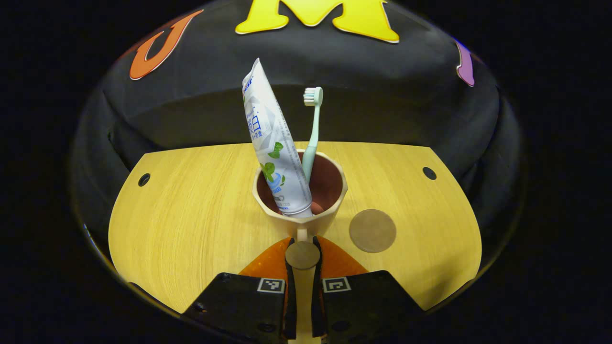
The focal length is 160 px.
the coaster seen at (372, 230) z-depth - 22.3 cm
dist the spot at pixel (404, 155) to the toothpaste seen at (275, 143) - 40.7 cm
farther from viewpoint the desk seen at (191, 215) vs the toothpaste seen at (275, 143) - The desk
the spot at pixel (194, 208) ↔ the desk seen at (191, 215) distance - 1.8 cm
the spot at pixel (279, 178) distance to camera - 11.1 cm
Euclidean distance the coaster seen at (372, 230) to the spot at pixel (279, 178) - 20.4 cm
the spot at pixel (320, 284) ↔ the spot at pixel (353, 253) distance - 16.9 cm
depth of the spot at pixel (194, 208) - 22.9 cm
